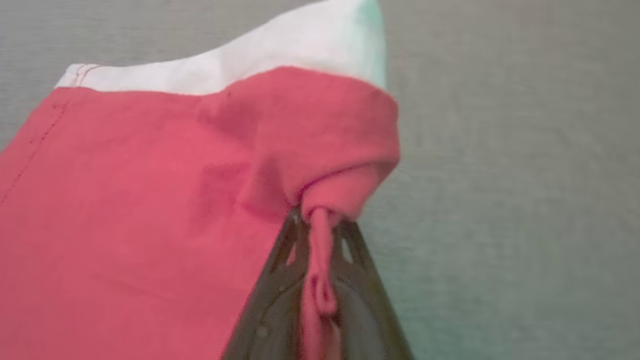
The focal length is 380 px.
<question>How far does point (x=460, y=12) lie from the point of view of this shot?
(a) 260 mm
(b) 1065 mm
(c) 128 mm
(d) 526 mm</question>
<answer>a</answer>
<question>How far is point (x=446, y=67) from me, looking through this camera?
(a) 490 mm
(b) 2199 mm
(c) 232 mm
(d) 1038 mm</question>
<answer>c</answer>
<question>What depth does the camera see point (x=22, y=63) at?
(a) 225 mm
(b) 405 mm</question>
<answer>a</answer>
